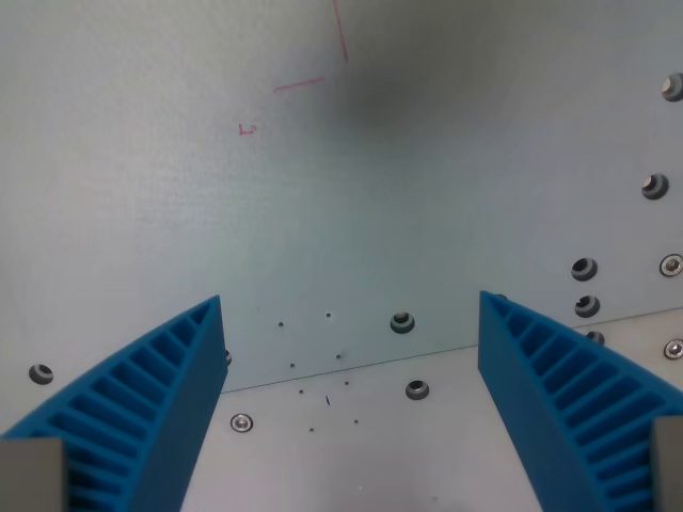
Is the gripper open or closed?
Open
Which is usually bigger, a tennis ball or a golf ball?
A tennis ball
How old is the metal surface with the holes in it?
Can't tell from the photo
depth from camera for point column 232, row 175
roughly 43.0 centimeters
If I'm looking through this camera, how far away is the spot at column 320, row 213?
roughly 43.9 centimeters
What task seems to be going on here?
No clear task; the gripper is empty over a bare surface
